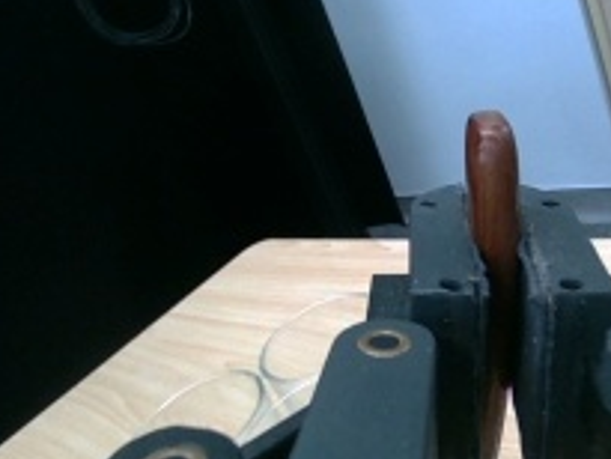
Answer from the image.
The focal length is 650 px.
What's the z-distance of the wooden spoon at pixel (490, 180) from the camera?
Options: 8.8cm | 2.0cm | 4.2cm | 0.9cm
8.8cm
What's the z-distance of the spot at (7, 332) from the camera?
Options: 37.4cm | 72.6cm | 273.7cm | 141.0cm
141.0cm
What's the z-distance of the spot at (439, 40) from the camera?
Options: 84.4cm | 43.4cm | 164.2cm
164.2cm
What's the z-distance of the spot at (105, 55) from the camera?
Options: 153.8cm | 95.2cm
153.8cm
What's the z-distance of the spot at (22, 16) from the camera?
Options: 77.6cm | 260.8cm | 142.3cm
142.3cm
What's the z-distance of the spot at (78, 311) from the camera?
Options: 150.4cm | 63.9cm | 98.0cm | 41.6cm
150.4cm
